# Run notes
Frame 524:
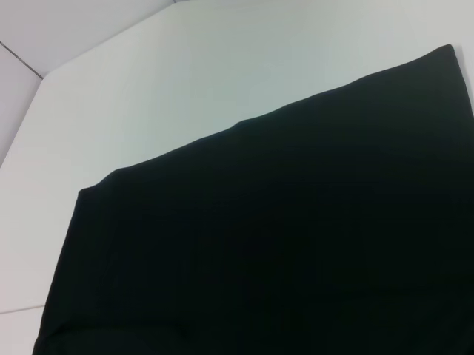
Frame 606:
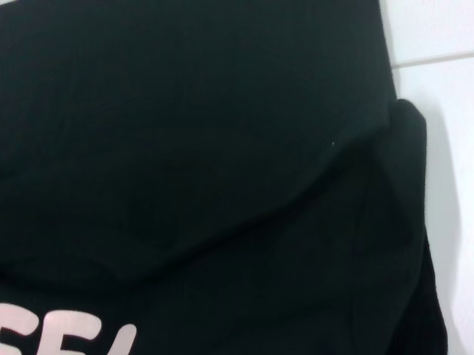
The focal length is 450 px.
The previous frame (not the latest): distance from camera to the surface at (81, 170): 73.3 cm
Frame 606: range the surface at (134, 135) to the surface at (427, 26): 23.3 cm
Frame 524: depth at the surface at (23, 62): 104.4 cm
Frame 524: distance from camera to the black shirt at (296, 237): 42.6 cm
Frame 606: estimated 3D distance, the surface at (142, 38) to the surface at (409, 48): 23.5 cm
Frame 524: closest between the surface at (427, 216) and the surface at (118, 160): the surface at (427, 216)
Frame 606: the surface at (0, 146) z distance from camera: 39.4 cm
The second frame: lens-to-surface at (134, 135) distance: 35.6 cm
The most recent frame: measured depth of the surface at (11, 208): 35.2 cm
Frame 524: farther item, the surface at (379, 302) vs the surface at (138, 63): the surface at (138, 63)
